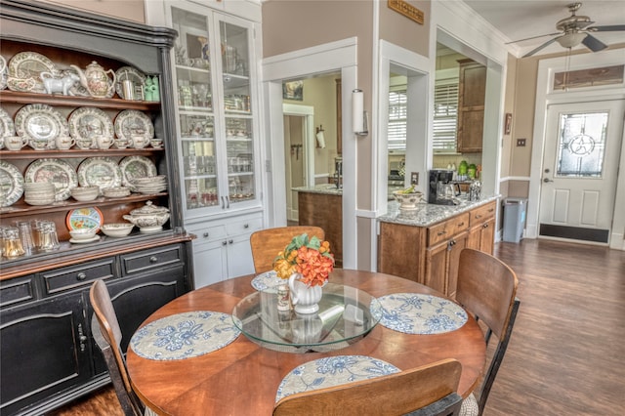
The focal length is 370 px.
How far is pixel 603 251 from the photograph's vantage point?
197 inches

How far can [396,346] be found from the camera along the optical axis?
4.07 ft

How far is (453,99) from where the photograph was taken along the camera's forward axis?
18.8ft

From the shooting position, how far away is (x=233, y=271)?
3314 mm

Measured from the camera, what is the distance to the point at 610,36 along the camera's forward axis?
4746 mm

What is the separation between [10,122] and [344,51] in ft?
7.36

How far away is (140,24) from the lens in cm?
224

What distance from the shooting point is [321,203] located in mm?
4156

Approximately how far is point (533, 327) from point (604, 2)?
334 centimetres

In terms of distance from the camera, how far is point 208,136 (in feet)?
10.2

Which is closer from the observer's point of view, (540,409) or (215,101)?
(540,409)

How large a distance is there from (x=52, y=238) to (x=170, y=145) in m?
0.88

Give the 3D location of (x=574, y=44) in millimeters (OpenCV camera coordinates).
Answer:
(2691, -1678, 3748)

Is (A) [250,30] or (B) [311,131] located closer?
(A) [250,30]

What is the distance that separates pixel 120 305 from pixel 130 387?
1190 millimetres

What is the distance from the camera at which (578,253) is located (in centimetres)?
493

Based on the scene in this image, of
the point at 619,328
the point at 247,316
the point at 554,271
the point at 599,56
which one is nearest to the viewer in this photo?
the point at 247,316

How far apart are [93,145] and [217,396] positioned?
6.55ft

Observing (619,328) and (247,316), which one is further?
(619,328)

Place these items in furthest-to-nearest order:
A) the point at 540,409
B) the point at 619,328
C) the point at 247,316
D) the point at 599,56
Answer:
the point at 599,56 > the point at 619,328 > the point at 540,409 > the point at 247,316

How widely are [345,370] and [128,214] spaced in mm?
2080

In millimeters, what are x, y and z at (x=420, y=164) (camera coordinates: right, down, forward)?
(1034, -416, 3500)

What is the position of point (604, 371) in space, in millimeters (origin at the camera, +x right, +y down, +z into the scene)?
(1864, 1046, 2336)
